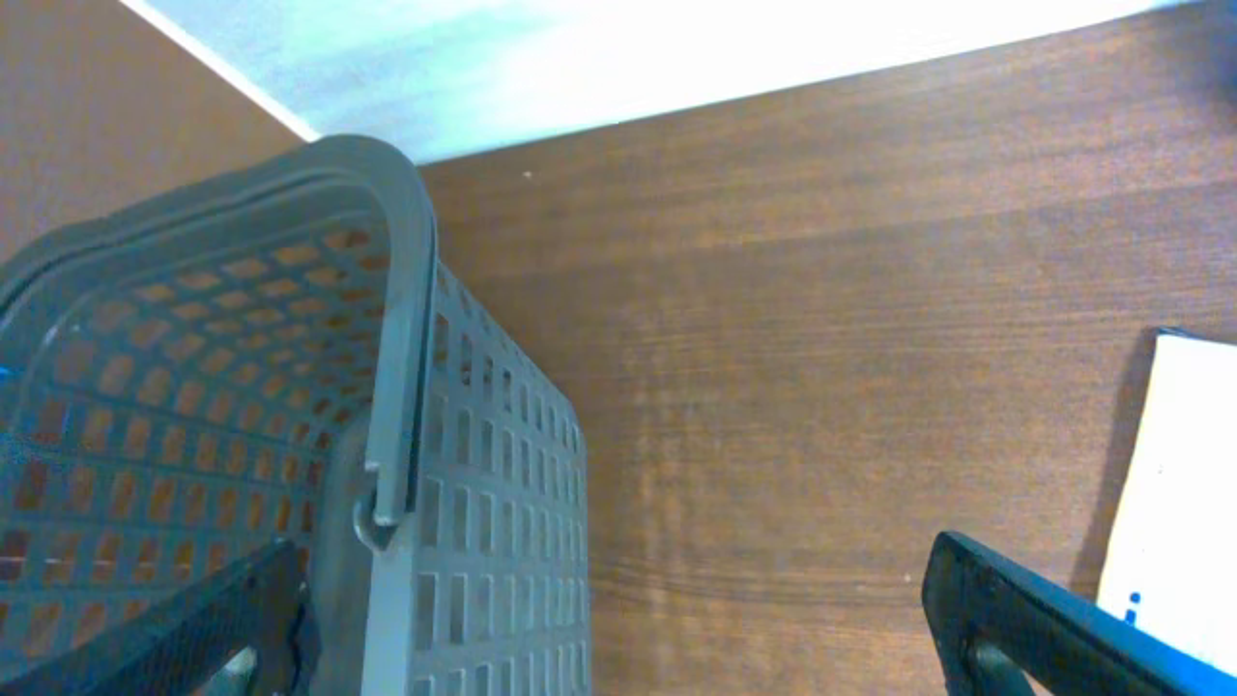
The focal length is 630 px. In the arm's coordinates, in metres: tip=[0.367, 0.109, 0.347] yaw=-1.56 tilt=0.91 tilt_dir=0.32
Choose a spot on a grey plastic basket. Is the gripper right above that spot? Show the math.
Grey plastic basket: at (252, 341)
Spot straight below the gripper: (815, 602)
Error right in the picture ≈ -0.328 m
Error up in the picture ≈ 0.156 m
Picture right, in the arm's axes = (cos(yaw), sin(yaw)) = (cos(-1.56), sin(-1.56)) = (0.011, -1.000)
Picture up, in the arm's axes = (-sin(yaw), cos(yaw)) = (1.000, 0.011)
Move = error right × picture right + error up × picture up = -0.328 × (0.011, -1.000) + 0.156 × (1.000, 0.011) = (0.152, 0.330) m
Target = tip + move = (0.367, 0.109) + (0.152, 0.330) = (0.519, 0.439) m
Distance to move = √(0.152² + 0.330²) = 0.363 m
Lined up (within 0.02 m)? 0.363 ≥ 0.02, so no
